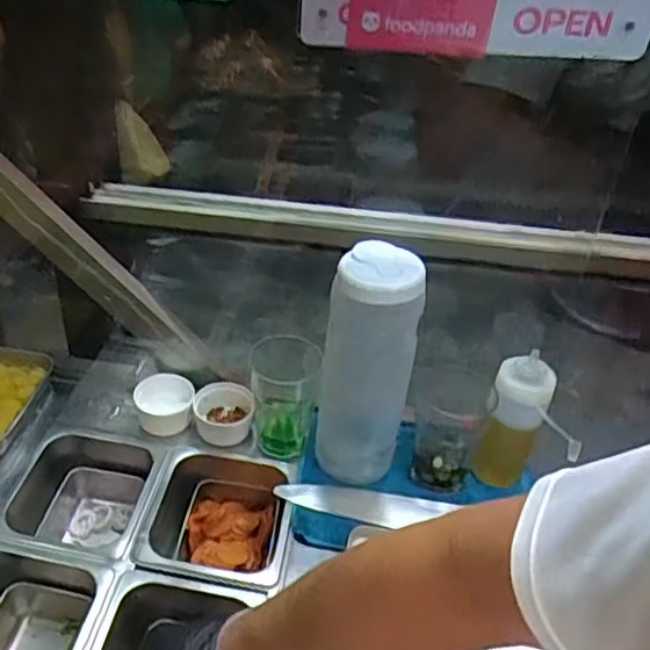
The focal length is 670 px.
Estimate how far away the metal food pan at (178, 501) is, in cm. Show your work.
Endpoints: (146, 509), (288, 535)
Real size ≈ 16.9 cm
Apparent size = √((288 − 146)² + (535 − 509)²) = 144 px
Depth = focal length × real size / apparent size = 670 × 16.9 / 144 = 78.6 cm
